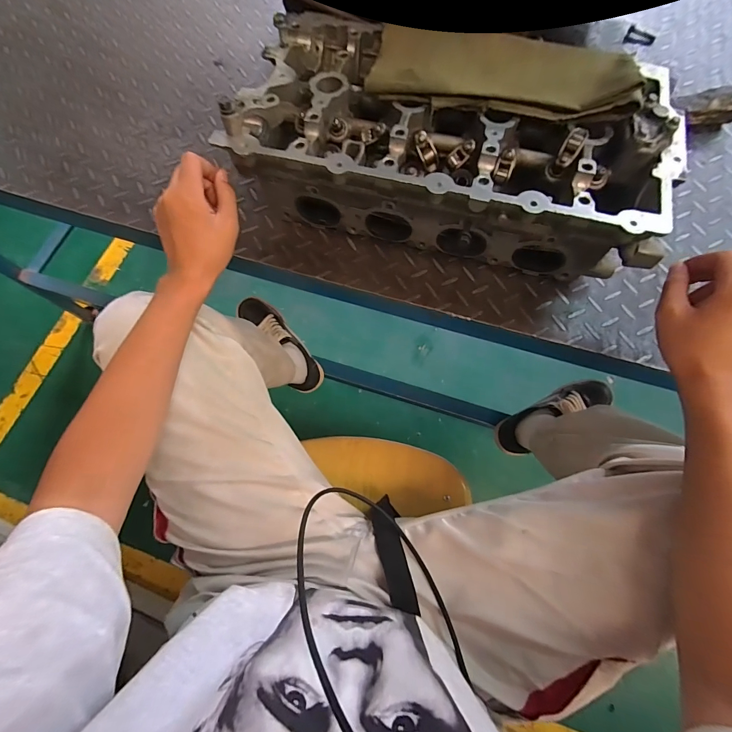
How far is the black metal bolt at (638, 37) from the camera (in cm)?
61.7
